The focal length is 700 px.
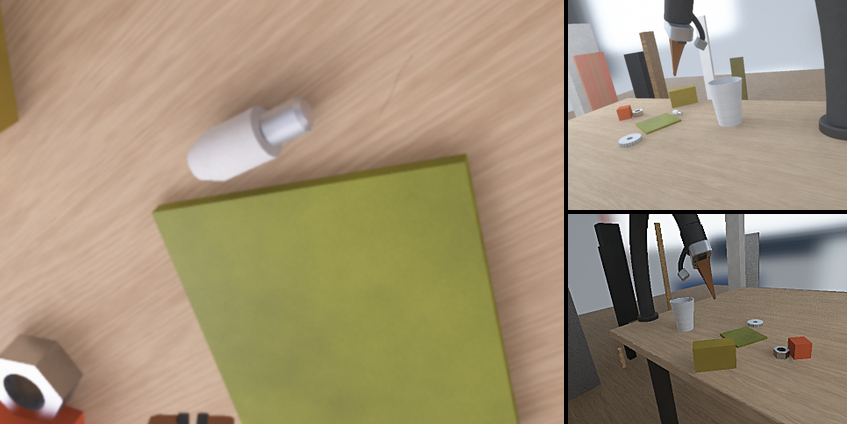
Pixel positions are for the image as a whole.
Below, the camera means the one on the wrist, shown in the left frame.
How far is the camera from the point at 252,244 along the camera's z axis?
22.4cm

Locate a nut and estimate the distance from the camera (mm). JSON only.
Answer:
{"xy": [39, 367], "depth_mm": 273}

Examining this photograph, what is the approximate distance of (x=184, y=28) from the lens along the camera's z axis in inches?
7.97

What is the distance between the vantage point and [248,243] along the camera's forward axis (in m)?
0.23

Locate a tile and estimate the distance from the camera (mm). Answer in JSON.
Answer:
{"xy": [350, 305], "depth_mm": 224}

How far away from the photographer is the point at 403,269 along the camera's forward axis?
0.696ft

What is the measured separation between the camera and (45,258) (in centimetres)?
26.4

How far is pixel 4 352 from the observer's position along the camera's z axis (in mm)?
279

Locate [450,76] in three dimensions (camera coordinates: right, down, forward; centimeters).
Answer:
(4.4, -3.5, 18.7)

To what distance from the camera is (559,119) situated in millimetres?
184

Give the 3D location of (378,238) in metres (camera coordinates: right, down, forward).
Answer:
(0.029, 0.008, 0.210)

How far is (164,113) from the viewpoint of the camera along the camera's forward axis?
8.57 inches

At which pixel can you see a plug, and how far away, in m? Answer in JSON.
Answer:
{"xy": [248, 140], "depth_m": 0.196}
